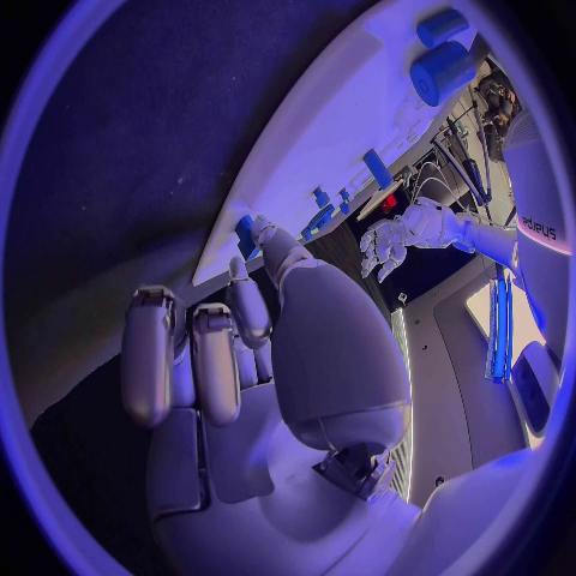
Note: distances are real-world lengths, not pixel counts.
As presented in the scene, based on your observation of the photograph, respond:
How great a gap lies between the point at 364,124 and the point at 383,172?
0.07m

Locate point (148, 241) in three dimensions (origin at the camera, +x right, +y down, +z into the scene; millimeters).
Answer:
(-83, -23, 77)

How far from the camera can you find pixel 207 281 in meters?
0.20

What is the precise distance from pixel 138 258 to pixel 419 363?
2397mm

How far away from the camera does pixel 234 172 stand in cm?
9.0

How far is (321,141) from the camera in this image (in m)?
0.08

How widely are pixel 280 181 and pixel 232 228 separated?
0.06 m

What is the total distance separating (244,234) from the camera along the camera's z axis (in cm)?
12.8

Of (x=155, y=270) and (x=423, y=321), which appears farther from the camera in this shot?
(x=423, y=321)

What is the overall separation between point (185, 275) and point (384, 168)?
22.1 centimetres

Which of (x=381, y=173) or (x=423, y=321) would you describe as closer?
(x=381, y=173)

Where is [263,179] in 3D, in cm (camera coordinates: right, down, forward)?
(-1.2, -5.1, 8.8)

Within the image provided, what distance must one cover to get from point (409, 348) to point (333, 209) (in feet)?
7.73

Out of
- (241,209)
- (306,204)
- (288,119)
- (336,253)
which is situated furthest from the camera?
(336,253)

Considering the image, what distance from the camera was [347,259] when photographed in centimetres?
195.6

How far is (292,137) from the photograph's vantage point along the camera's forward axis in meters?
0.07

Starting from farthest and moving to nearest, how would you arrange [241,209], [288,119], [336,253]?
[336,253] → [241,209] → [288,119]

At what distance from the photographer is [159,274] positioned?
0.11 m

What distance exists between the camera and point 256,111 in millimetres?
61

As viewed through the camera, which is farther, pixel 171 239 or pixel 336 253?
pixel 336 253

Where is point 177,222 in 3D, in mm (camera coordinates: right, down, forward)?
(-68, -33, 87)

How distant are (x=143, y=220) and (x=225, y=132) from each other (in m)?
0.06

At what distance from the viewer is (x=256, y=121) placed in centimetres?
6.7
